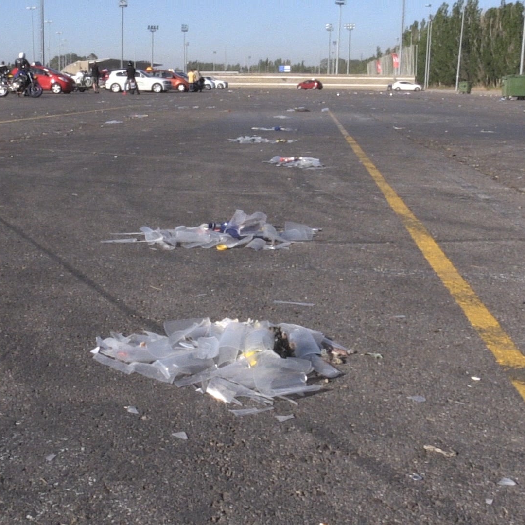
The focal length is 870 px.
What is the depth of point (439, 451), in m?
3.084
